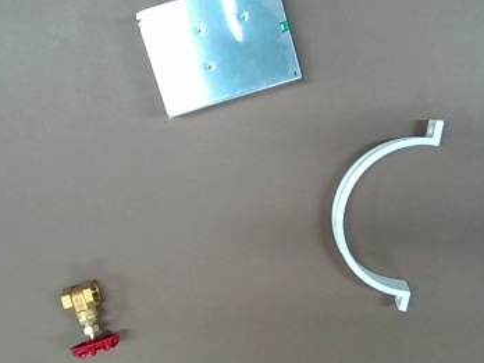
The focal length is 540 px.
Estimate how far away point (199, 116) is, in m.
0.55
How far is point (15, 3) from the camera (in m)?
0.52
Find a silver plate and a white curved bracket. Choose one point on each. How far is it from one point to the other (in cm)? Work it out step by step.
Silver plate: pixel (220, 42), depth: about 49.2 cm
White curved bracket: pixel (390, 285), depth: about 55.9 cm
Gap in the image plane: about 29.0 cm
Depth gap = 55.9 - 49.2 = 6.7 cm
Total distance = sqrt(gap in the image plane^2 + depth gap^2) = sqrt(29.0^2 + 6.7^2) = 29.8 cm
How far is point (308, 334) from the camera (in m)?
0.60
